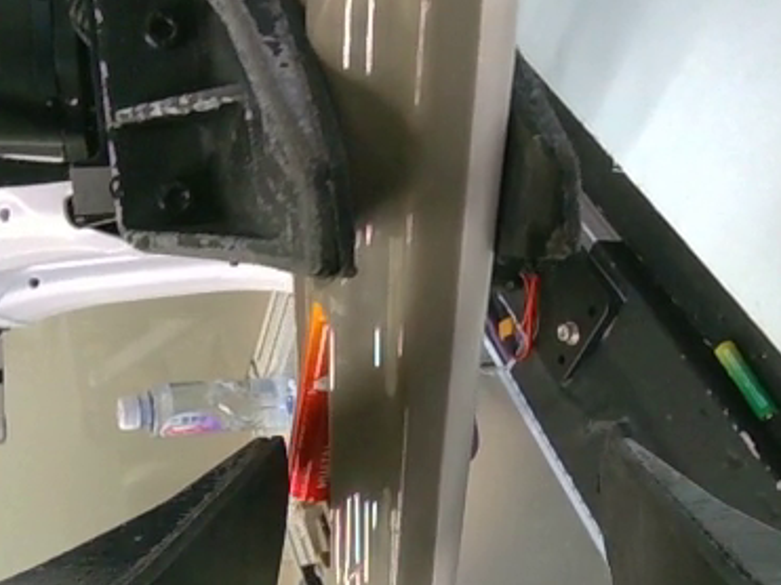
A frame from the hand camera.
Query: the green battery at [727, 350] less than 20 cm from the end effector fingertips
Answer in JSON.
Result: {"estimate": false}
